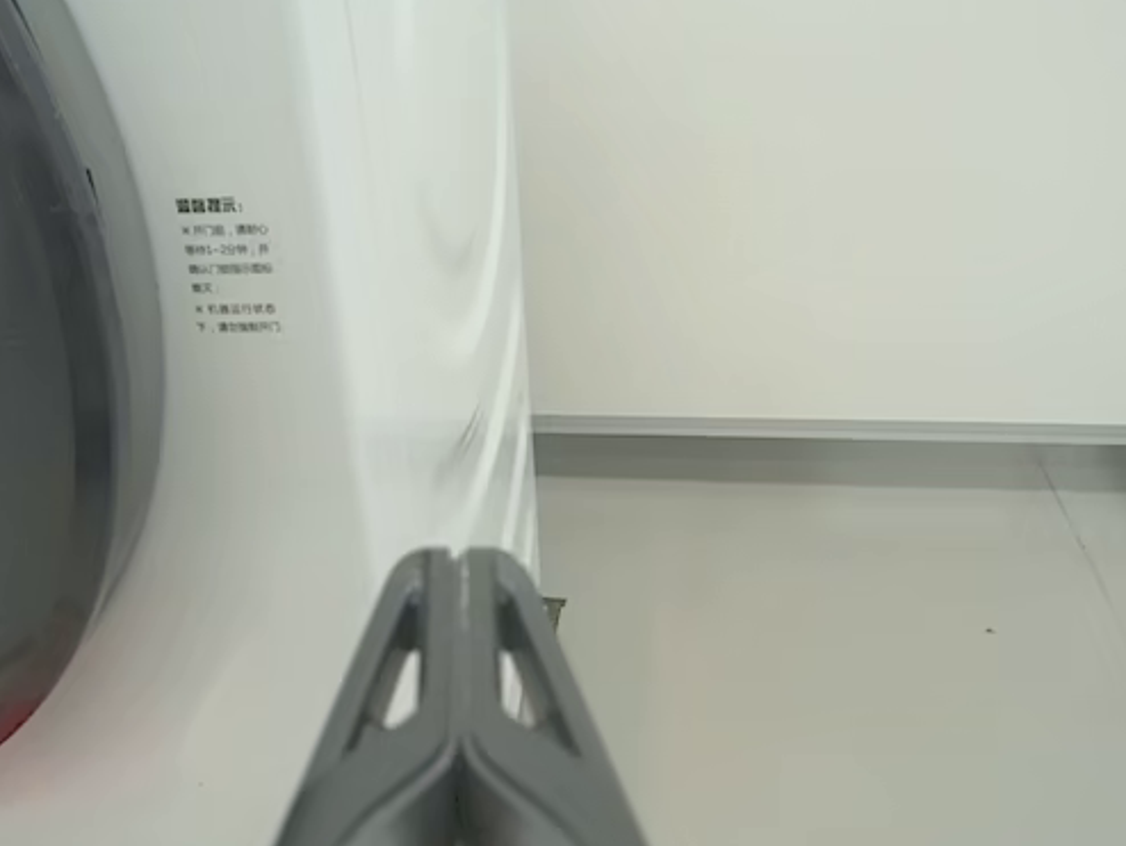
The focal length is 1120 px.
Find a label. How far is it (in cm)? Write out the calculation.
Position in the image: (226, 238)
Edges: (218, 196), (238, 336)
Size in pixels = √((238 - 218)² + (336 - 196)²) = 141 px
True size ≈ 4.6 cm
Depth = focal length × true size / size in pixels = 1120 × 4.6 / 141 = 36.5 cm
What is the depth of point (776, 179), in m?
0.942
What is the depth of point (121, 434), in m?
0.375
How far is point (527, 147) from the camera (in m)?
0.970
